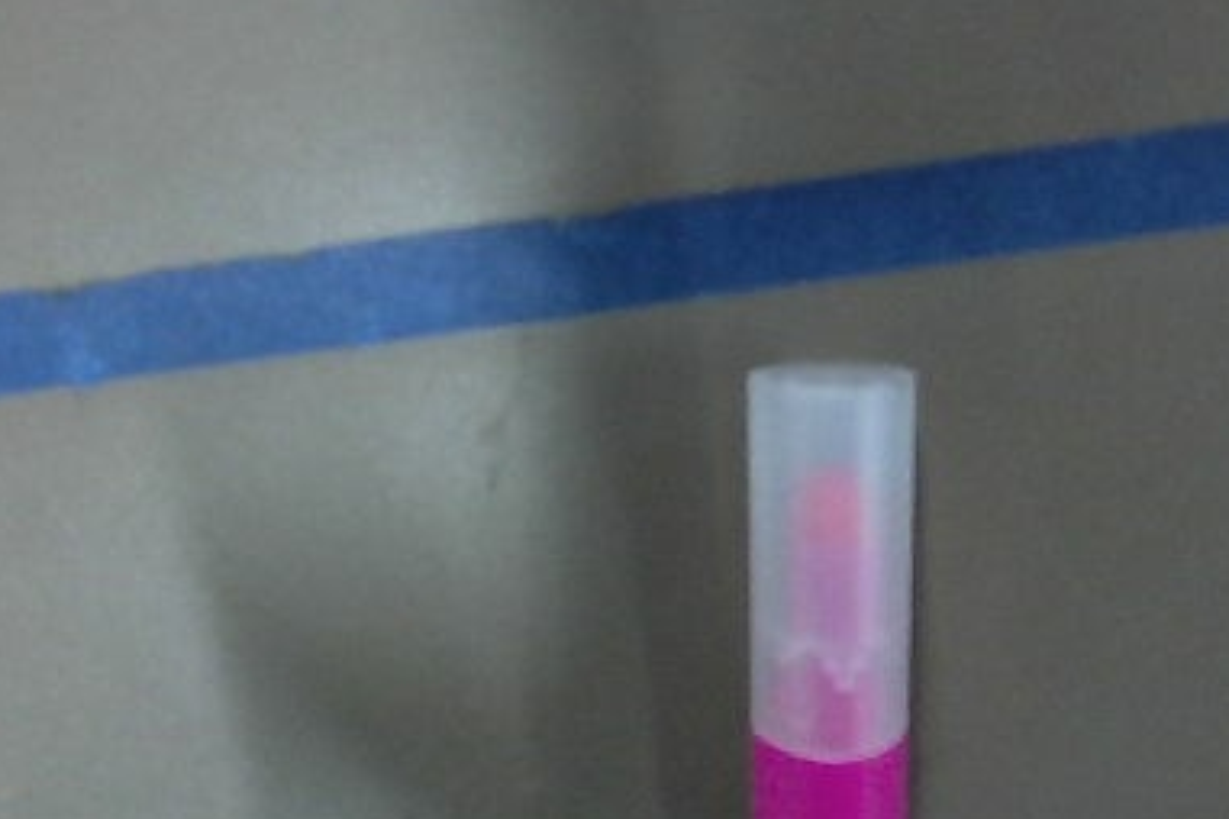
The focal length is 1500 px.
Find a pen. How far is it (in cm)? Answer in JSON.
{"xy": [827, 427], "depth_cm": 13.9}
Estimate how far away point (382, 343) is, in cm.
15.2
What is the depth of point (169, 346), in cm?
15.2
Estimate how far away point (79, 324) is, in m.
0.152
